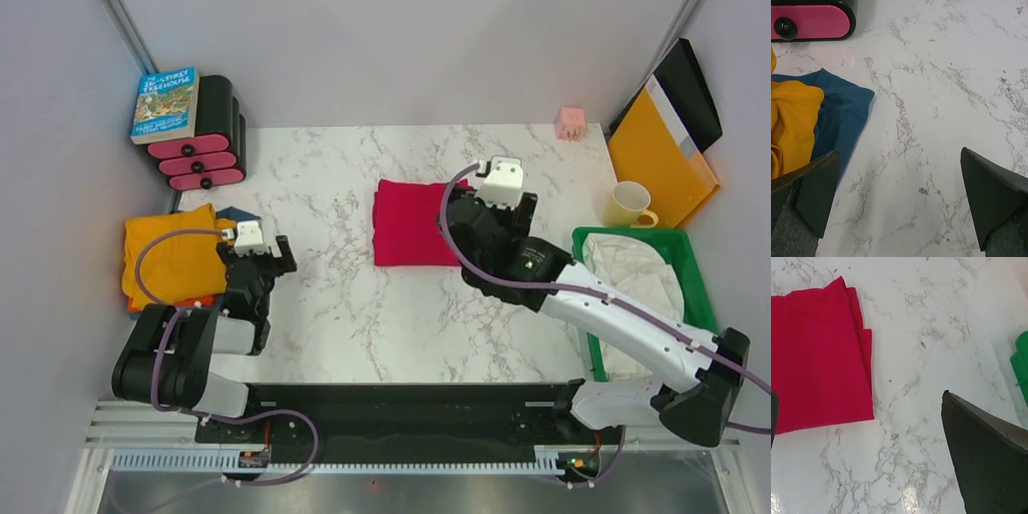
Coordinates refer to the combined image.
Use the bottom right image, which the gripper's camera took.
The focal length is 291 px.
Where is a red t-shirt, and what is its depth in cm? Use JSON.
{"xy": [787, 363], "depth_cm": 41.2}
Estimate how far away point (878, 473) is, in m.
0.388
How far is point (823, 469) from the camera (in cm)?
39.0
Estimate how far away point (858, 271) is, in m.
0.515
